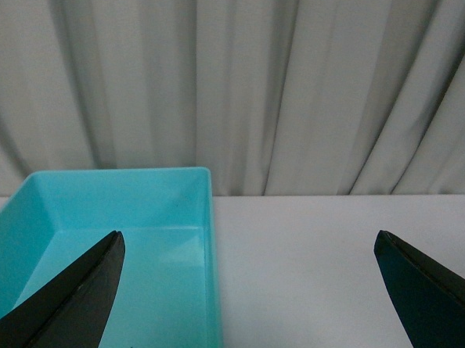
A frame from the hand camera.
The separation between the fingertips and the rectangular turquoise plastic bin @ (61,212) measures 0.417m.
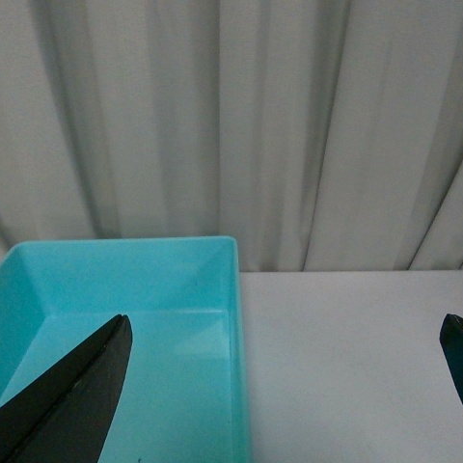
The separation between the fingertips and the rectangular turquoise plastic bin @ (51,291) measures 0.417m.
